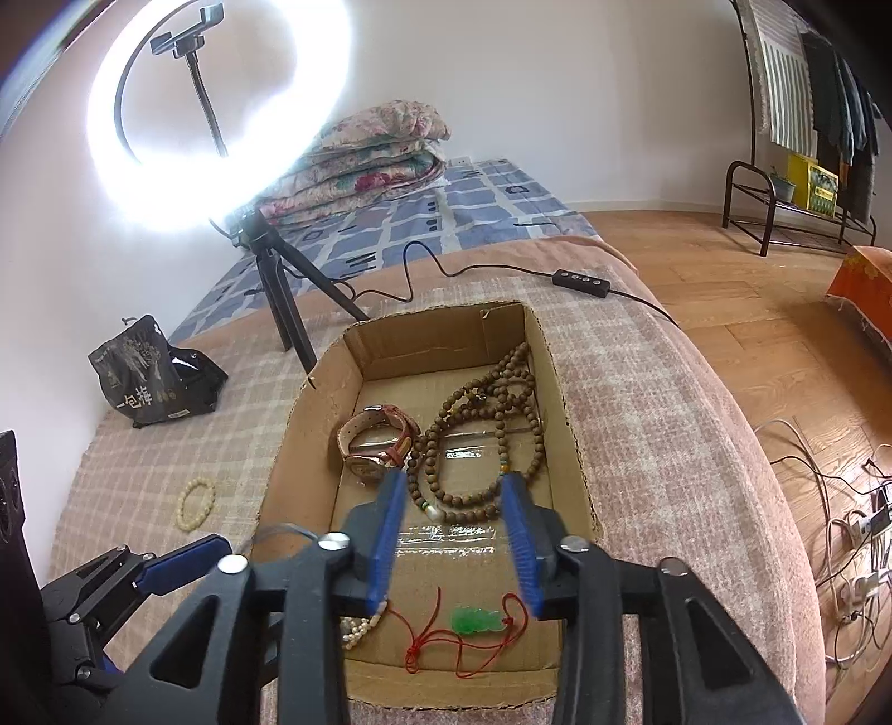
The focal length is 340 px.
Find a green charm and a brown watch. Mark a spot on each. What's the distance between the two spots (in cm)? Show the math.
Green charm: at (469, 620), depth ≈ 15.7 cm
Brown watch: at (369, 467), depth ≈ 23.0 cm
Offset across the image ≈ 9.8 cm
Depth offset = 23.0 − 15.7 = 7.3 cm
Distance = √(offset across the image² + depth offset²) = √(9.8² + 7.3²) = 12.2 cm
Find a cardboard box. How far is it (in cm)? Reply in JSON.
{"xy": [407, 361], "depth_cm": 30.7}
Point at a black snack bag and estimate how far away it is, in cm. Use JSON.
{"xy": [153, 381], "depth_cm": 32.8}
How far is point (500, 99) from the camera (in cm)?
106.3
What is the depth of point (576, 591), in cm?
6.1
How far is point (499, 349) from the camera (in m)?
0.291
